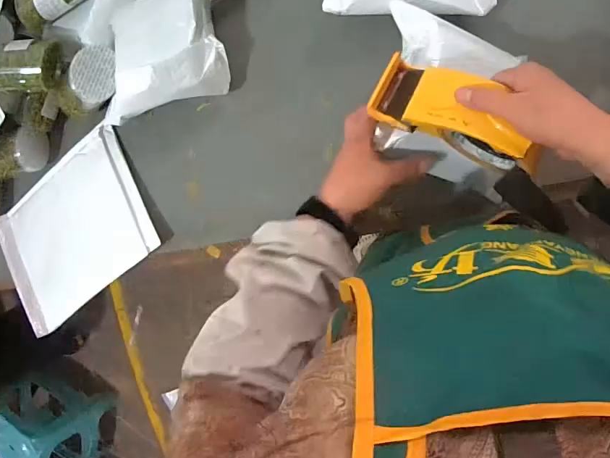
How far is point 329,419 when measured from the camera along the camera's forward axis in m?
0.212

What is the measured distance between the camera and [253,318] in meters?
0.378

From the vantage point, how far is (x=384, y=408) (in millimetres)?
197

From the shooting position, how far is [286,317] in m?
0.382

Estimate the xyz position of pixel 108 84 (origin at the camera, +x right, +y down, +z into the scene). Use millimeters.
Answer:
(-298, -201, 584)

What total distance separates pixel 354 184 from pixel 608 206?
0.251 meters

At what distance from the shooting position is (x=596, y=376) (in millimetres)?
163

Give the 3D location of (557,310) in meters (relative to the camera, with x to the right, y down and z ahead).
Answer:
(0.131, 0.045, 0.205)

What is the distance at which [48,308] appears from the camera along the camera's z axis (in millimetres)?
706

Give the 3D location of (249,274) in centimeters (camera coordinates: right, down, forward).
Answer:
(-5.2, 4.2, 41.1)

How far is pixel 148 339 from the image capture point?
4.675 ft

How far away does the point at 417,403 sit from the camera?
0.192m

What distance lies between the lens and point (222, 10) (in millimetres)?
626

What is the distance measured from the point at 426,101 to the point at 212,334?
0.936 feet
